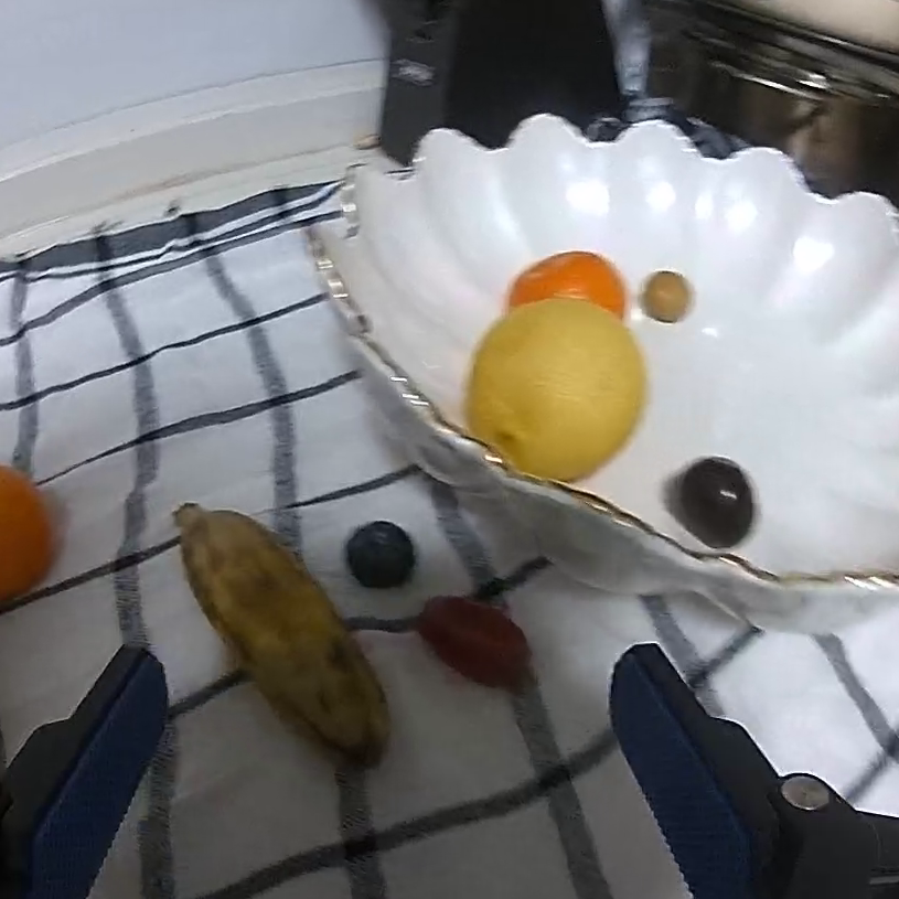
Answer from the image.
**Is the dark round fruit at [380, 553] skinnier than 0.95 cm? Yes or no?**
No.

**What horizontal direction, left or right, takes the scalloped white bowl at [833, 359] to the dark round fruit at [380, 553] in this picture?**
Left.

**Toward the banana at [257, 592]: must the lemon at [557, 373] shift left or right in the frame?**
Left.

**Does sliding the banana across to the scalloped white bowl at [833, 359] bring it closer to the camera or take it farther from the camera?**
Farther.

